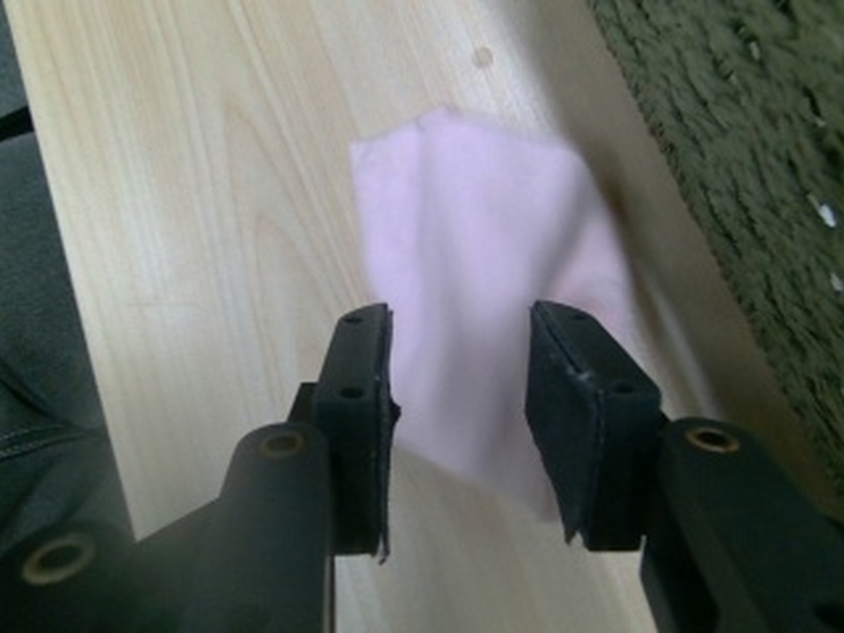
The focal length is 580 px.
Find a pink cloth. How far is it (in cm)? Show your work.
Position in the image: (486, 222)
Edges: (470, 117), (539, 512)
Apparent size = √((539 − 470)² + (512 − 117)²) = 401 px
Actual size ≈ 11.2 cm
Depth = focal length × actual size ÷ apparent size = 580 × 11.2 ÷ 401 = 16.2 cm
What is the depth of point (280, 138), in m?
0.180
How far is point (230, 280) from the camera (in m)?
0.178
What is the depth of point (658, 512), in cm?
7.3
